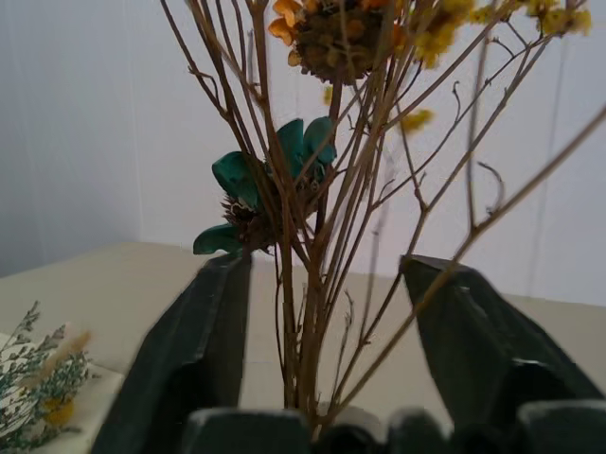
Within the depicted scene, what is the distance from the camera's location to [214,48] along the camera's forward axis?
17.1 centimetres

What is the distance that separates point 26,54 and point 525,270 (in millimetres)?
1169

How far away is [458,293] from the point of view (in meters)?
0.07

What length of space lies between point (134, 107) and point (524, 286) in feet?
2.69

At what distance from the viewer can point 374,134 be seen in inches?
3.76

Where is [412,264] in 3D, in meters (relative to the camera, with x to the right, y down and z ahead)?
(0.030, 0.010, 0.098)

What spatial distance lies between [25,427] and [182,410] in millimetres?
307

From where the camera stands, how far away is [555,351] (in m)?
0.07

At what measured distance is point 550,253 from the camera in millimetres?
544

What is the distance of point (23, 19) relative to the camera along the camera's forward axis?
34.74 inches

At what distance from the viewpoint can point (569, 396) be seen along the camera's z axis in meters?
0.06

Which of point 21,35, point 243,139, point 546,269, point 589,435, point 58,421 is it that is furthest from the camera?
point 21,35

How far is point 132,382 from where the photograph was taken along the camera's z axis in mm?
60

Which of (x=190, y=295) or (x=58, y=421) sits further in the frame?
(x=58, y=421)

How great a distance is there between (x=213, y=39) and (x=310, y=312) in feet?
0.40

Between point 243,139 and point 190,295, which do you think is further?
point 243,139

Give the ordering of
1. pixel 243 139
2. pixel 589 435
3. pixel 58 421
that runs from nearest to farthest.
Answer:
1. pixel 589 435
2. pixel 243 139
3. pixel 58 421

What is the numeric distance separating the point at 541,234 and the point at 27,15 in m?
1.17

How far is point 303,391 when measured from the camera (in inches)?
6.06

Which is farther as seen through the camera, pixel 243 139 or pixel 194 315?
pixel 243 139

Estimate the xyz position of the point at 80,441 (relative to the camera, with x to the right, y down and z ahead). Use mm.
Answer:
(-172, 171, 293)

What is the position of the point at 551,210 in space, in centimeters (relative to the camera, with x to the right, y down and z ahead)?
(36.0, -2.2, 52.5)
